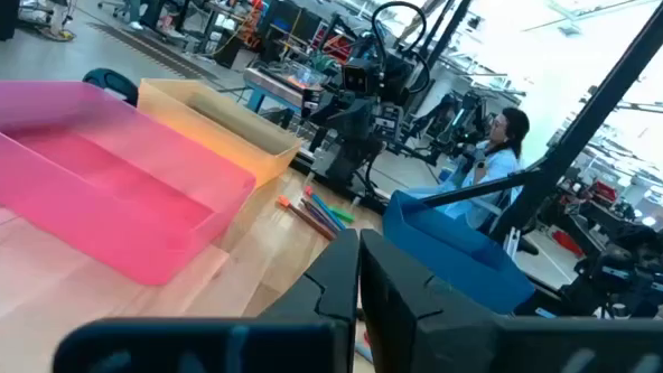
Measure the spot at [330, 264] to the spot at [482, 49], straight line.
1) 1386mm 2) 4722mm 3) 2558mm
2) 4722mm
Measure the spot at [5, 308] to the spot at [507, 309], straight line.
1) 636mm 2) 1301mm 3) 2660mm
1) 636mm
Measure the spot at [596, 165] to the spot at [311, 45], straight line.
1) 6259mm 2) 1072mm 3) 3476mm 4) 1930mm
3) 3476mm
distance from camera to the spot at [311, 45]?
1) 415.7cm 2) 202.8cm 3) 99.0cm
1) 415.7cm
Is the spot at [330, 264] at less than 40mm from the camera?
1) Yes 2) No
2) No
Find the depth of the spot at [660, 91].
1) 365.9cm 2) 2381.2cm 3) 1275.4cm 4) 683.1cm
1) 365.9cm
